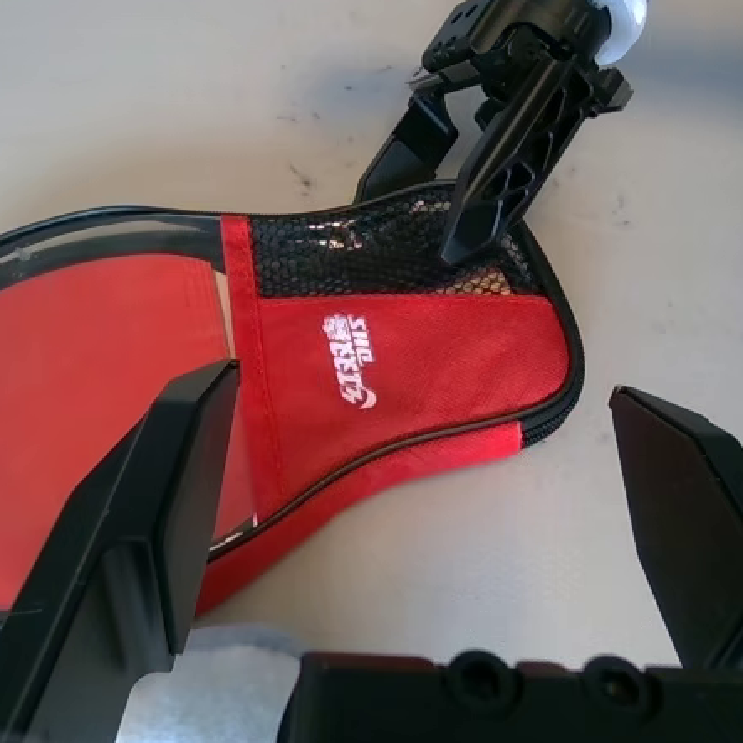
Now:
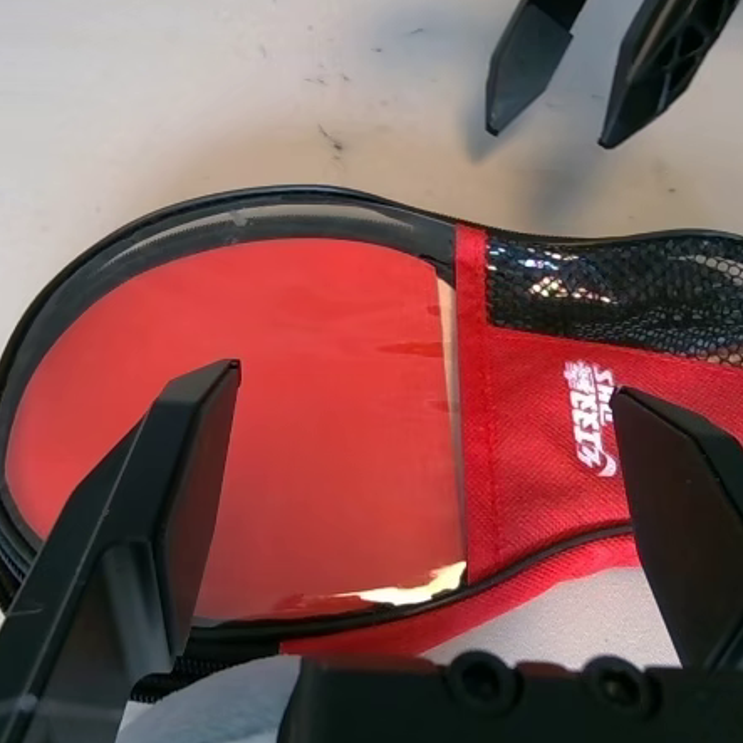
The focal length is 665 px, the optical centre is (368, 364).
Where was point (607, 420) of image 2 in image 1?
[365, 361]
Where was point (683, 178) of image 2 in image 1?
hidden
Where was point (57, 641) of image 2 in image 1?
on the gripper
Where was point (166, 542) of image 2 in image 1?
on the gripper
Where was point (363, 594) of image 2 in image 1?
hidden
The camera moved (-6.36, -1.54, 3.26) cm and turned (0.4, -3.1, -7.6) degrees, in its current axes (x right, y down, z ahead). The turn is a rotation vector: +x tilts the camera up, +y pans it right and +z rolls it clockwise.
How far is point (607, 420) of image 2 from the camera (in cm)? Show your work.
Match in image 1: (365, 361)
Lens distortion: small
Without the rotation = (365, 361) rotated by (-0.4, 3.1, 7.6) degrees = (401, 368)
Disparity in x = 401 - 607 = -206 px
Pixels from centre = 401 - 368 = 33 px
Depth = (focal length * move right - pixels from centre * move ahead) / disparity = (665 * (-6.36) - 33 * 3.26) / (-206) = (-4229.4 - 107.58) / (-206) = -4336.98 / (-206) = 21.1 cm
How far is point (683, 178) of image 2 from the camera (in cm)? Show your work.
Match in image 1: hidden, so can't triangulate
Estimated depth: about 29.1 cm
